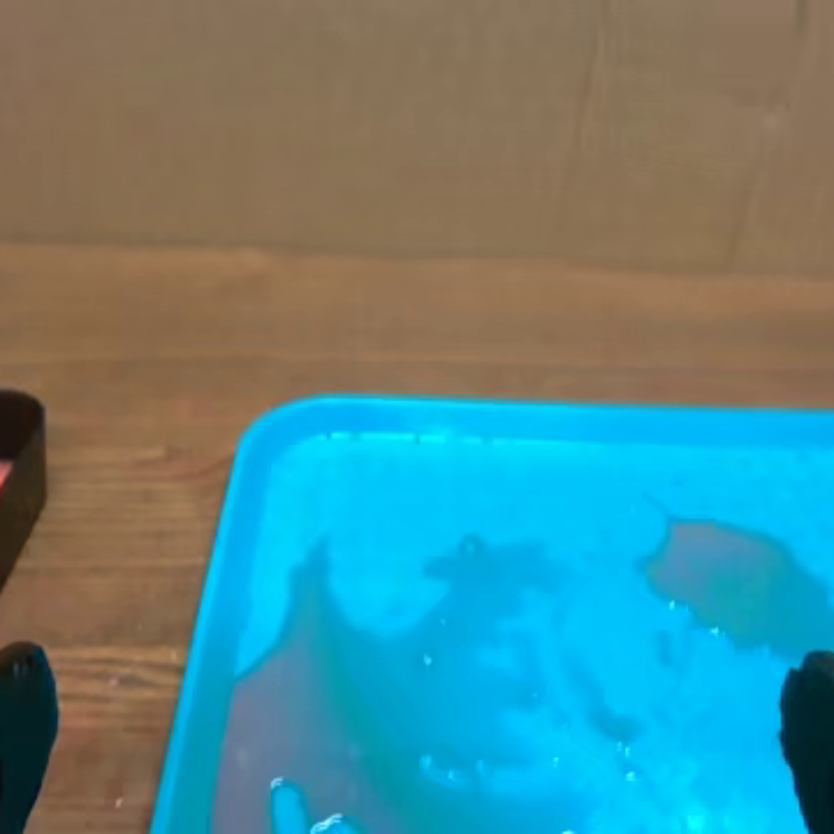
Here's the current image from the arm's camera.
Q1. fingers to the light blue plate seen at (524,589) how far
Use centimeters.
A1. 22 centimetres

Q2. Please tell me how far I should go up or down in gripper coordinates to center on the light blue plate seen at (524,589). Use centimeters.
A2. down 13 centimetres

